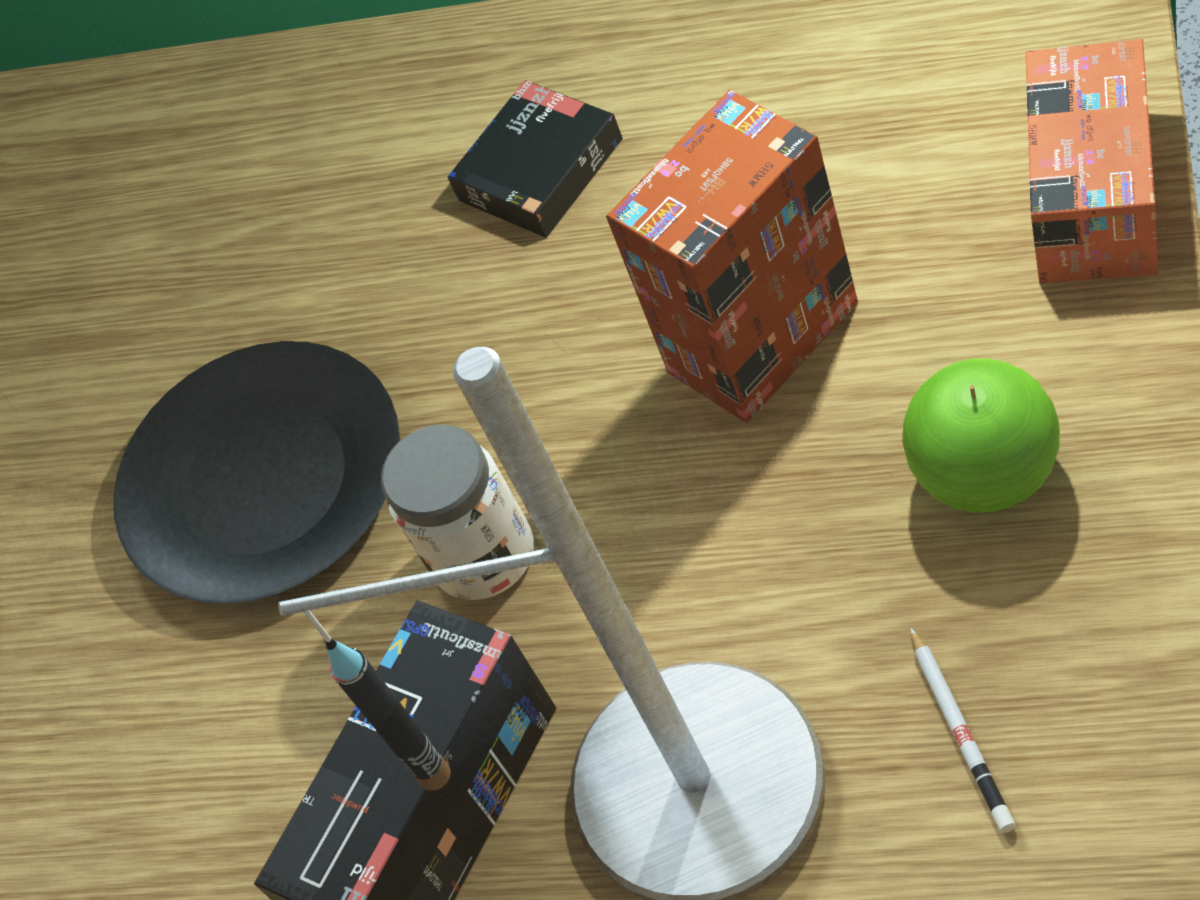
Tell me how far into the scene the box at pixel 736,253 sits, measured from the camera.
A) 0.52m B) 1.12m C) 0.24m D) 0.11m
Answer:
B) 1.12m
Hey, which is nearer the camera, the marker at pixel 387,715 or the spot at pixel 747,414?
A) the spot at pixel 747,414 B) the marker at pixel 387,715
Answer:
B) the marker at pixel 387,715
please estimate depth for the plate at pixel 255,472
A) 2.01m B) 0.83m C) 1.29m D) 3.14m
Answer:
C) 1.29m
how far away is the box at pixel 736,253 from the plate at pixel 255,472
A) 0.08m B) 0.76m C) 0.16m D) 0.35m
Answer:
D) 0.35m
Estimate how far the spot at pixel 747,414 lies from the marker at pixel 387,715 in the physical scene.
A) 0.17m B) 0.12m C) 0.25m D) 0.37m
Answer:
D) 0.37m
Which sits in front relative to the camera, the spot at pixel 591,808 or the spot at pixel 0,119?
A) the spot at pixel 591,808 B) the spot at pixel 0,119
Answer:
A) the spot at pixel 591,808
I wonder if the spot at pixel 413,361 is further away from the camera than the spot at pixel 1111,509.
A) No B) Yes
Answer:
B) Yes
